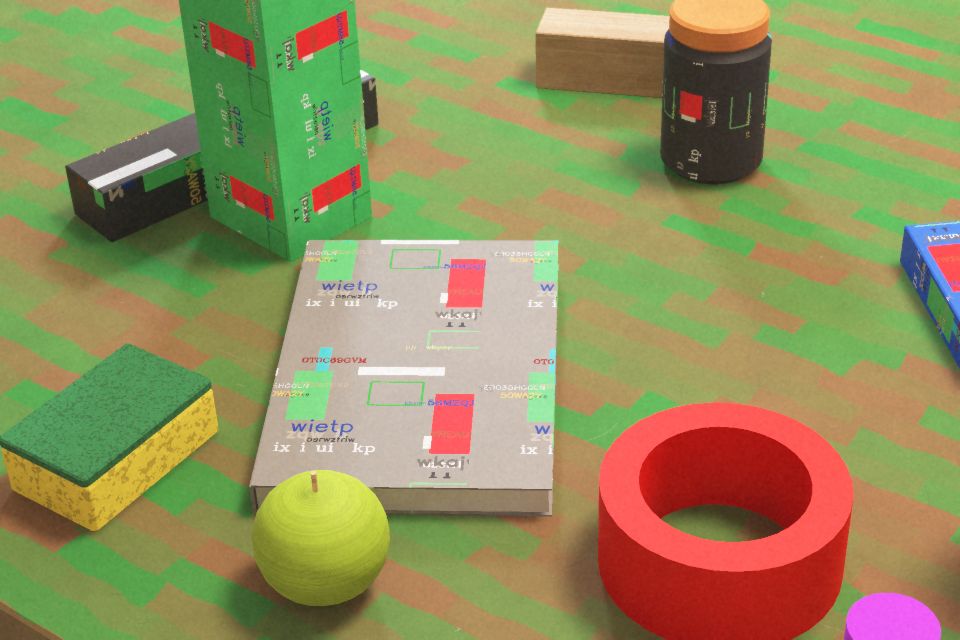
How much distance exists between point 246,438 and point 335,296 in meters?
0.106

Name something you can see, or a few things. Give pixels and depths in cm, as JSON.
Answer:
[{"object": "book", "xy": [420, 375], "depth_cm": 87.4}, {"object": "sponge", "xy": [109, 435], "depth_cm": 81.7}]

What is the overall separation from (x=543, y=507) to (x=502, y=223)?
253 millimetres

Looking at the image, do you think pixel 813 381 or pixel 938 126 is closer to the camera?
pixel 813 381

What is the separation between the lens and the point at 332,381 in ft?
2.863

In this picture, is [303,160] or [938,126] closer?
[303,160]

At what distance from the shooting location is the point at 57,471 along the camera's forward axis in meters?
0.801

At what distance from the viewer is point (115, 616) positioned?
0.769m

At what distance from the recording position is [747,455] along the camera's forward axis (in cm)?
79.4

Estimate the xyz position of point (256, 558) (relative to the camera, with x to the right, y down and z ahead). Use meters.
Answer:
(-0.098, 0.105, 0.755)

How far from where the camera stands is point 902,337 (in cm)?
91.6

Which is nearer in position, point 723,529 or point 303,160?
point 723,529

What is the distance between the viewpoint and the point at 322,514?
2.424 ft

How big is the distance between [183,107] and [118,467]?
1.298 ft

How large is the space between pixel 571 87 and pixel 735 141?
6.24 inches

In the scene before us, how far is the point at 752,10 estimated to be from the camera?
1.000 meters

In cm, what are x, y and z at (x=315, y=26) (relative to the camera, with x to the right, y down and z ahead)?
(-8.9, -15.9, 93.0)

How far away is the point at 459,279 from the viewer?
0.942 meters
